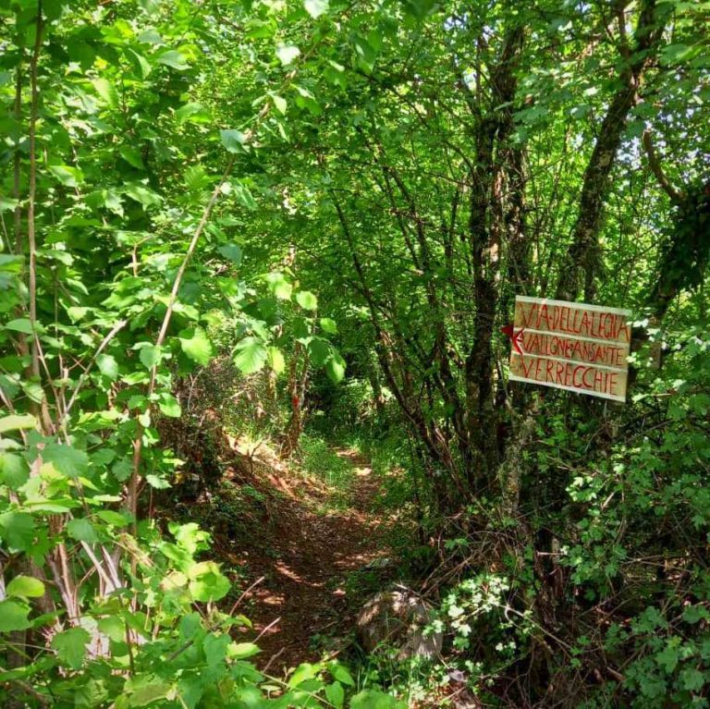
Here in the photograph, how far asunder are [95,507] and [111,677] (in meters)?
0.65

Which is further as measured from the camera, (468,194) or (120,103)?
(468,194)

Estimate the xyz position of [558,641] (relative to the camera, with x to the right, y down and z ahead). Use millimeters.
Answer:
(1086, 1527, 3045)

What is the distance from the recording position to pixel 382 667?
4086 mm

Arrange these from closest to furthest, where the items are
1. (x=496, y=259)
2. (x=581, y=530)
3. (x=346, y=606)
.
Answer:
(x=581, y=530), (x=496, y=259), (x=346, y=606)

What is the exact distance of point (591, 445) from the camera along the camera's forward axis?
10.6ft

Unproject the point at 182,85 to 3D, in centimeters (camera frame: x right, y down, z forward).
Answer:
(-77, -120, 256)

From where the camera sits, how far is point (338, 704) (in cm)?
130

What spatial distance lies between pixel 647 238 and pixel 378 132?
1.91 metres

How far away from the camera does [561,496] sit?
3.56m

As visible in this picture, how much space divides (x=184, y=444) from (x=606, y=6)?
6166 mm

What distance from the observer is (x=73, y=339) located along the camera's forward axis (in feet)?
7.30

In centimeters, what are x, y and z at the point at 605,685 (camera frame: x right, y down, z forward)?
(124, 163, 282)

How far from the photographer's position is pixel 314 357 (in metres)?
1.77

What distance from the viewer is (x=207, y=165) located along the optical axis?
11.3 ft

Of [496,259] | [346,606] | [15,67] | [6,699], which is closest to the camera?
[6,699]

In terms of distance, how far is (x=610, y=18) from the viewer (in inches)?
114

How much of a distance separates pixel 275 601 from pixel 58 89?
5.43 metres

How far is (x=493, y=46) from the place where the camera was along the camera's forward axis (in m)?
3.96

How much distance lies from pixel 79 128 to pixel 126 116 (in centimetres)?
23

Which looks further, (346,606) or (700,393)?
(346,606)

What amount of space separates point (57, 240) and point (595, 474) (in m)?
2.56

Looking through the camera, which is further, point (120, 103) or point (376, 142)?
point (376, 142)
